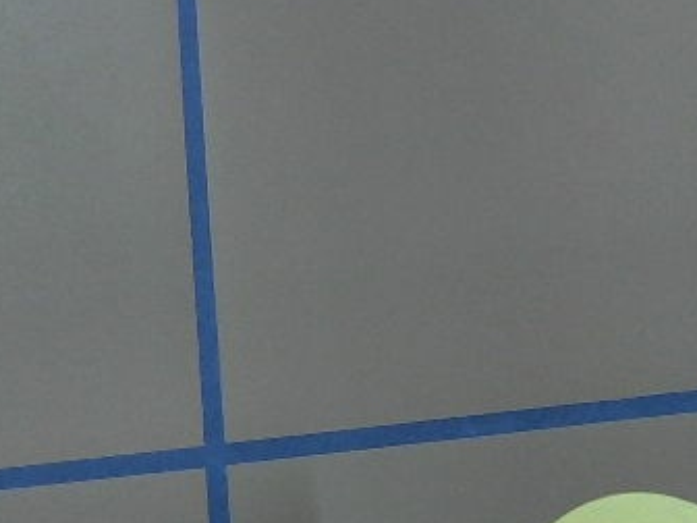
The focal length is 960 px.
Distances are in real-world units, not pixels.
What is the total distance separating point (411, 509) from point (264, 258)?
136mm

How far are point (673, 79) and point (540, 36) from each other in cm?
6.8

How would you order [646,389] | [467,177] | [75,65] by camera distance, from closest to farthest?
[646,389] → [467,177] → [75,65]

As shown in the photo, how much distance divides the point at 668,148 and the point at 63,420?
1.029 ft

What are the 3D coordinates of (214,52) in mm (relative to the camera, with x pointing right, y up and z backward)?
(-67, 105, -493)

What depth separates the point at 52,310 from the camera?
484mm

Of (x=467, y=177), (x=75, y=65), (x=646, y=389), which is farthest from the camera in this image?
(x=75, y=65)

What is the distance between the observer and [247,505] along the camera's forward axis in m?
0.45

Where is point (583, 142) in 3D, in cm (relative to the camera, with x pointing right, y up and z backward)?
(11.2, 5.7, -45.1)

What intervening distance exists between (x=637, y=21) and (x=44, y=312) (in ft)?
1.05

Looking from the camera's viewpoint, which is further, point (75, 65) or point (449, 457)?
point (75, 65)

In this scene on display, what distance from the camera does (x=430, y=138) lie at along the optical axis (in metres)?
0.47

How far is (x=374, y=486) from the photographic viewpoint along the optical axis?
442 mm

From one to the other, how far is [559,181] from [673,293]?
0.07 meters

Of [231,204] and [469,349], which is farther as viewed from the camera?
[231,204]

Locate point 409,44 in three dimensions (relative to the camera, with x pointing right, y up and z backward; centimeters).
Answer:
(3.0, 10.7, -47.5)

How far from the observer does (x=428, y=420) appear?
44.2 centimetres

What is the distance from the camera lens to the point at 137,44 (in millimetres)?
501

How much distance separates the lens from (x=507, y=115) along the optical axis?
18.10 inches

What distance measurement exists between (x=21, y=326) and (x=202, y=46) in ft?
0.53

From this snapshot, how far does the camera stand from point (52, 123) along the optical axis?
0.50 m

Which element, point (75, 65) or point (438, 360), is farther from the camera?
point (75, 65)

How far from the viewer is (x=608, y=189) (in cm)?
44.5
